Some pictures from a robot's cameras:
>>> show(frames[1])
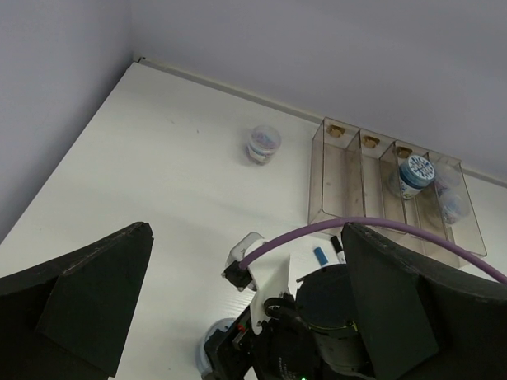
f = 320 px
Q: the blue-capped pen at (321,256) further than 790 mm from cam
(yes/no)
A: No
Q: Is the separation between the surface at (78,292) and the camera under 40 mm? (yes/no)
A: No
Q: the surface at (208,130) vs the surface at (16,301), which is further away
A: The surface at (208,130)
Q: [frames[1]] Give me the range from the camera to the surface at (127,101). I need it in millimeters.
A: Approximately 623 mm
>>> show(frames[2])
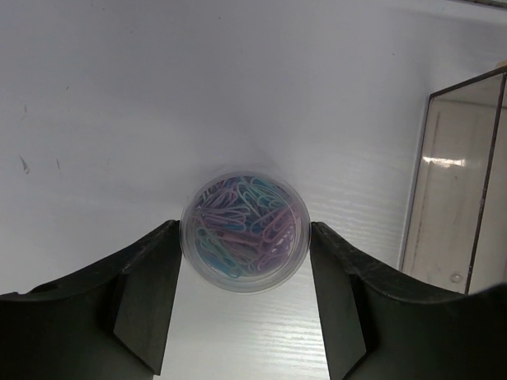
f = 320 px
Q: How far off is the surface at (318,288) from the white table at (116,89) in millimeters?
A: Approximately 161 mm
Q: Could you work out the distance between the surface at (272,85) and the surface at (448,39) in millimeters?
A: Approximately 112 mm
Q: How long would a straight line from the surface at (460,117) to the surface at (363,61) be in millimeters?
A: Approximately 70 mm
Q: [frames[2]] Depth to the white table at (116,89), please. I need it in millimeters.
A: Approximately 194 mm
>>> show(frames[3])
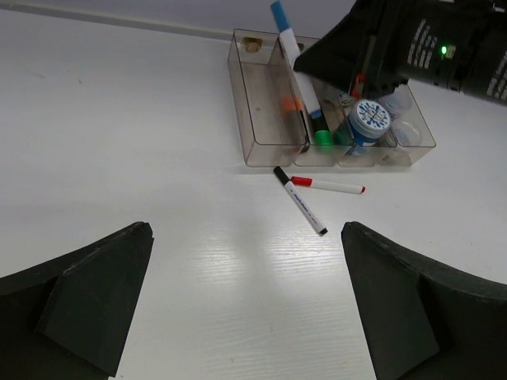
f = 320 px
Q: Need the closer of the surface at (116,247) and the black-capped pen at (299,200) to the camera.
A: The surface at (116,247)
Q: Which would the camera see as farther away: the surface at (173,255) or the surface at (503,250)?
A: The surface at (503,250)
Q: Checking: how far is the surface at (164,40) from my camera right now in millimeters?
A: Approximately 568 mm
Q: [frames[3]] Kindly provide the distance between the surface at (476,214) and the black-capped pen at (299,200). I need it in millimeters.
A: Approximately 337 mm
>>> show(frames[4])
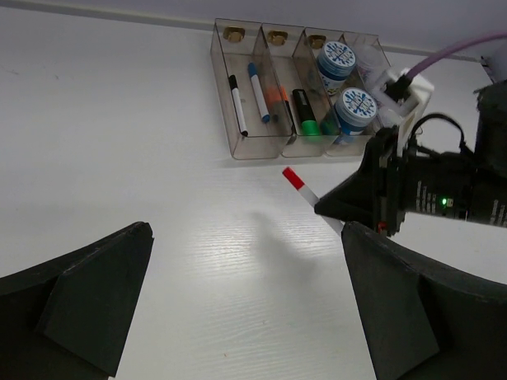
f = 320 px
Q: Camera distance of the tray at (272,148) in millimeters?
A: Approximately 469 mm
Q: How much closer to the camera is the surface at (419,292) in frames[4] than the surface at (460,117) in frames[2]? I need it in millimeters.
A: 118 mm
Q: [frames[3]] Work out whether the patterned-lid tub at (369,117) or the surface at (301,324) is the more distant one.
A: The patterned-lid tub at (369,117)
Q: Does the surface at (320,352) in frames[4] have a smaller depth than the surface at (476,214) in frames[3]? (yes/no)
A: Yes
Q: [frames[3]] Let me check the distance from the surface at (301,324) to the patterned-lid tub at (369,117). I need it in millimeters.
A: Approximately 320 mm
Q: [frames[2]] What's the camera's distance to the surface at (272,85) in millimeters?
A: Approximately 195 mm
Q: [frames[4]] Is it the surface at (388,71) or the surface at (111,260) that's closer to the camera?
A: The surface at (111,260)
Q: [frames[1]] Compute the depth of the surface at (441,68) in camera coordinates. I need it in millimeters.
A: Approximately 617 mm
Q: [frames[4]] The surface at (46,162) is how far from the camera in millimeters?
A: Approximately 407 mm
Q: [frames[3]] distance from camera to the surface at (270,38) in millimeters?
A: Approximately 560 mm
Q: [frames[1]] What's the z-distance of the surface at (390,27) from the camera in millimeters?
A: Approximately 579 mm
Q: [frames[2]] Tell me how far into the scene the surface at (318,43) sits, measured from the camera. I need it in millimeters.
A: Approximately 193 mm
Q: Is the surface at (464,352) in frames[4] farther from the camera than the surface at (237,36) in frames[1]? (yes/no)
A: No
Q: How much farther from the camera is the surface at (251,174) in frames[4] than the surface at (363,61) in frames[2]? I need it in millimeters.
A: 281 mm
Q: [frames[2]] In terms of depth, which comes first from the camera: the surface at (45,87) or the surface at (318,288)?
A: The surface at (318,288)
